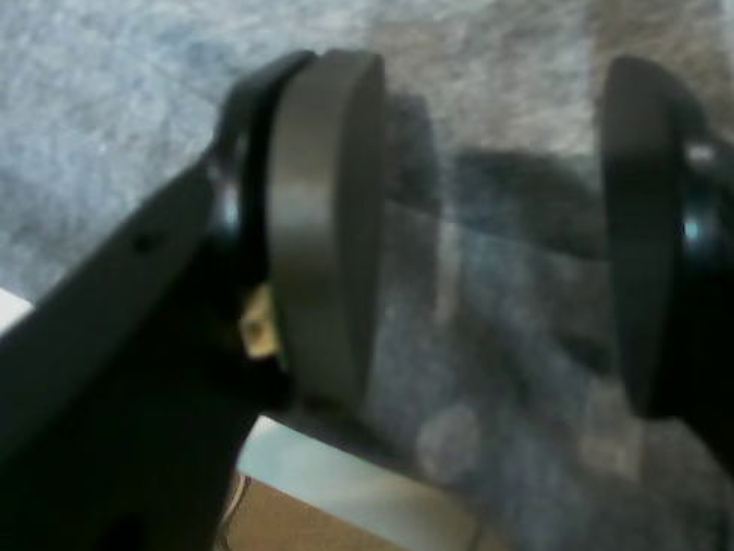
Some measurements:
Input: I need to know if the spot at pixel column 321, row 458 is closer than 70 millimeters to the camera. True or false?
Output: false
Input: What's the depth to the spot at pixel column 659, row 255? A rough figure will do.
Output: ~9 centimeters
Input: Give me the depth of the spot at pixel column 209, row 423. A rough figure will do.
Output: ~9 centimeters
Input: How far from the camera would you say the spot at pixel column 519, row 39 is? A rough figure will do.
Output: ~13 centimeters
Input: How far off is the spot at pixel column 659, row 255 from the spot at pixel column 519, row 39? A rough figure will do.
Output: ~6 centimeters
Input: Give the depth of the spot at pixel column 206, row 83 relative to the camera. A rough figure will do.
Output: ~15 centimeters
